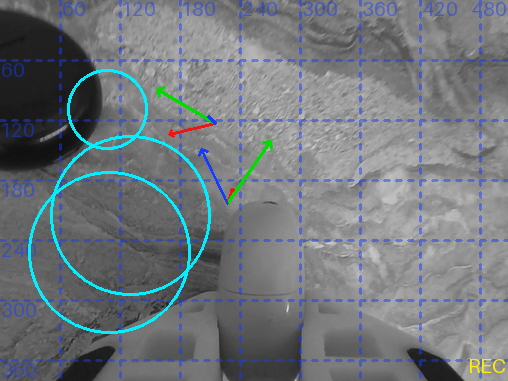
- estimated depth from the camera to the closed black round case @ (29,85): 9.4 centimetres.
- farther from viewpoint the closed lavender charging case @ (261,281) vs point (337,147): Point (337,147).
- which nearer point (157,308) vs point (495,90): Point (157,308).
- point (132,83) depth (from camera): 12.7 centimetres.
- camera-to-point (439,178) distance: 18.4 centimetres.
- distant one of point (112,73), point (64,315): Point (112,73).
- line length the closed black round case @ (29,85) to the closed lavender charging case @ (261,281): 8.6 centimetres.
